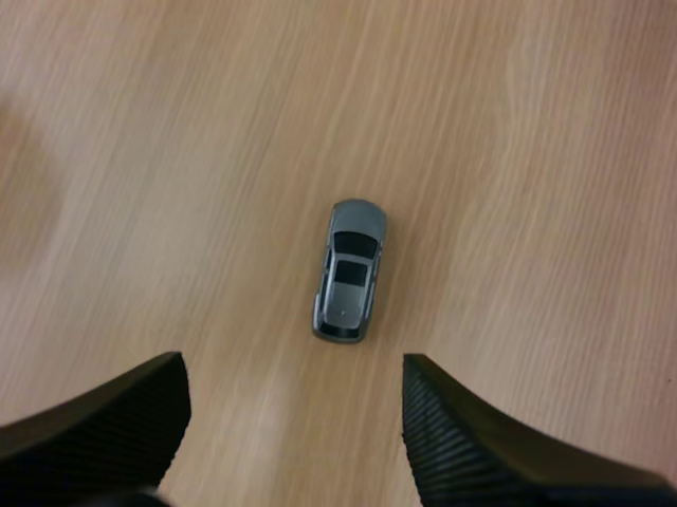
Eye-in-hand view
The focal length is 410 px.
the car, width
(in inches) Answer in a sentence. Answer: Side to side, the width of the car is about 1 inch.
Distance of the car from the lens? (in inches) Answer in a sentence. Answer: Looking through the camera, the car is about 7 inches away.
